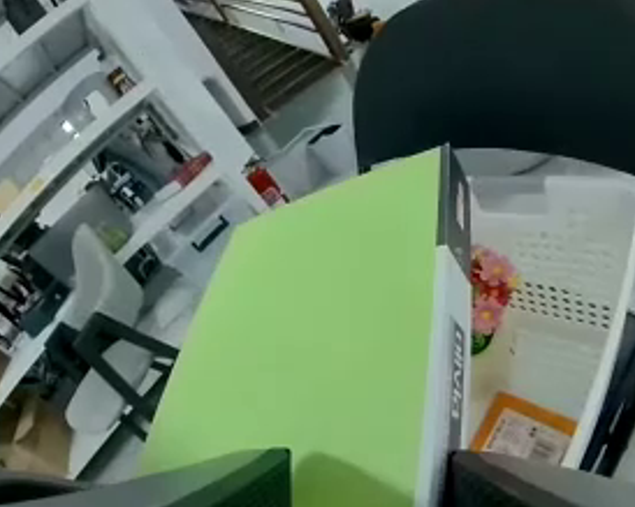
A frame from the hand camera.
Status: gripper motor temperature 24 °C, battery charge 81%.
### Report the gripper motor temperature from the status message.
The gripper motor temperature is 24 °C.

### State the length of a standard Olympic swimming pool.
A standard Olympic swimming pool is 50 metres long.

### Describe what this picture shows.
A gripper holds a green and white box beside a white basket with pink flowers and an orange-edged item in it, with a cluttered work area and stairs in the background.

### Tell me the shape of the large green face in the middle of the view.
The green face is rectangular, seen at an angle.

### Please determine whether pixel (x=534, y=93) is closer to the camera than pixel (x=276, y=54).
Yes

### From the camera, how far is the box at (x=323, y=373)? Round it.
I'd say 11cm.

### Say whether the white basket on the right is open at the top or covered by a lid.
The white basket is open at the top.

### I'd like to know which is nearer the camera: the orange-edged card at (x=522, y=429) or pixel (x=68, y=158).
Pretty sure it's the orange-edged card at (x=522, y=429).

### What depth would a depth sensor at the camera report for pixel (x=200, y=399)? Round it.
Depth: 14cm.

